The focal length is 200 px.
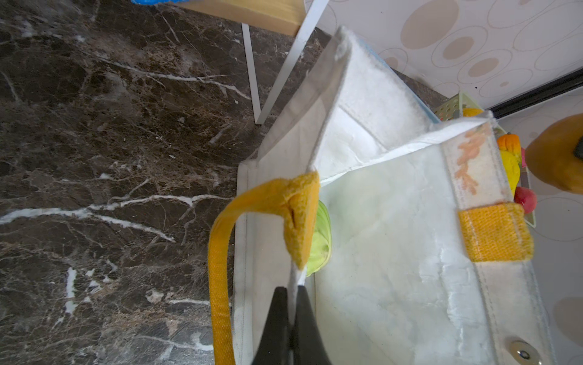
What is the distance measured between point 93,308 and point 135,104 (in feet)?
0.711

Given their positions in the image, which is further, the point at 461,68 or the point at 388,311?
the point at 461,68

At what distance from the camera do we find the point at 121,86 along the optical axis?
0.254 meters

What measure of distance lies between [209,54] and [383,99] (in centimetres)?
29.6

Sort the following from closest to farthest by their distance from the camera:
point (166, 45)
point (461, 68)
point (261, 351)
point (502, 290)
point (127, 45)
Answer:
point (261, 351) < point (502, 290) < point (127, 45) < point (166, 45) < point (461, 68)

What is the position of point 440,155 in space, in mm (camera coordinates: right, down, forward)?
(123, -21, 165)

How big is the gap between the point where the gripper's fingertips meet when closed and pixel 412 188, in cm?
16.2

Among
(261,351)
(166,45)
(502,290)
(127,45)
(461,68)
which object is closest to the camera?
(261,351)

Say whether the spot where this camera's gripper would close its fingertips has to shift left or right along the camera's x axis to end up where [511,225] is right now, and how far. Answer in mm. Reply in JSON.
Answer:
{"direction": "right", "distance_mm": 157}

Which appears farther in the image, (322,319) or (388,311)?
(322,319)

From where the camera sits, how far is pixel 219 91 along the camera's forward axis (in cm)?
30.8

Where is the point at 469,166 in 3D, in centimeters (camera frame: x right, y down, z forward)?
(13.5, -1.1, 15.1)

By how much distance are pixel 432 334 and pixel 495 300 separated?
0.067 m

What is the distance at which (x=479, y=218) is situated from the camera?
0.155 m

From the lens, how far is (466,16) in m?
0.419

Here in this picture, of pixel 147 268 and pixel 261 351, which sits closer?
pixel 261 351

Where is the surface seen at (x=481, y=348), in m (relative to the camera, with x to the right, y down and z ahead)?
(0.156, 0.124, 0.163)

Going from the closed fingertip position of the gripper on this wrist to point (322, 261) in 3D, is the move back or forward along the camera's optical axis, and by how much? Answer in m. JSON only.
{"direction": "forward", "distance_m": 0.143}

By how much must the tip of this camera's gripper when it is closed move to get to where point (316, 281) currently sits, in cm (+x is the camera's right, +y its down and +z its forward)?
(4.1, 8.2, 20.0)

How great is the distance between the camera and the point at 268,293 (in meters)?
0.189

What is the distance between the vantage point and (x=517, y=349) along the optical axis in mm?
148

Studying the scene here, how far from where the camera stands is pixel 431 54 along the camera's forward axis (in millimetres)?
503

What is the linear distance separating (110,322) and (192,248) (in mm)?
95

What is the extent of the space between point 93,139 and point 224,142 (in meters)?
0.144

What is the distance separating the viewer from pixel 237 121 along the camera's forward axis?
309mm

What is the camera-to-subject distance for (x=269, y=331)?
0.069 meters

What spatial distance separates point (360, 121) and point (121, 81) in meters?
0.297
